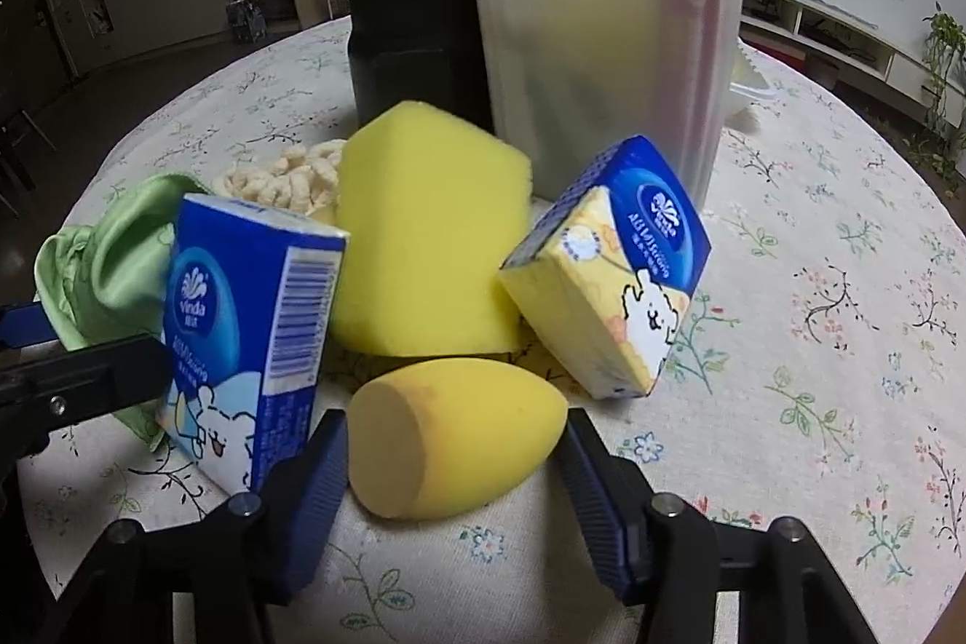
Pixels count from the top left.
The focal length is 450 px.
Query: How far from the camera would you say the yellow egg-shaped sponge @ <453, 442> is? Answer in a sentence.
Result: The yellow egg-shaped sponge @ <453, 442> is at a depth of 8.8 cm.
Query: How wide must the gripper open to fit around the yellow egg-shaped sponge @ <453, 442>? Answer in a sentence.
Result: A grasp on the yellow egg-shaped sponge @ <453, 442> requires a jaw opening of about 5.2 cm.
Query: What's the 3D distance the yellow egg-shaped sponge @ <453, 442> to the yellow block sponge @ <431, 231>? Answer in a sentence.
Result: A string stretched from the yellow egg-shaped sponge @ <453, 442> to the yellow block sponge @ <431, 231> would measure 4.9 cm.
